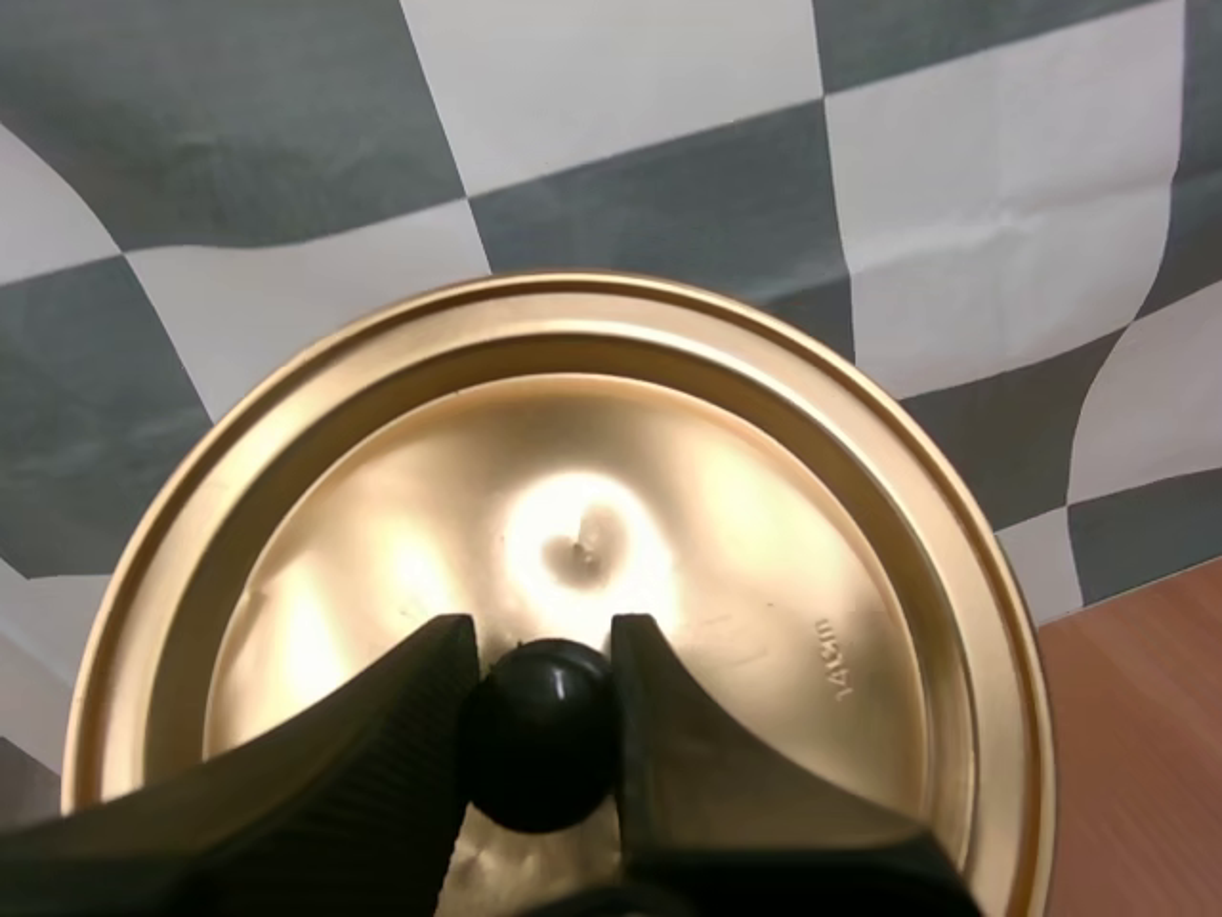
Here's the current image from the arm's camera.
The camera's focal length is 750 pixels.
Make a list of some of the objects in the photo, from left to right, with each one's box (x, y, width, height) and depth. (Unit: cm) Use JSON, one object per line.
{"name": "checkered cloth", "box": [0, 0, 1222, 760], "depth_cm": 34.7}
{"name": "gold metal plate", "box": [65, 275, 987, 638], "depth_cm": 14.6}

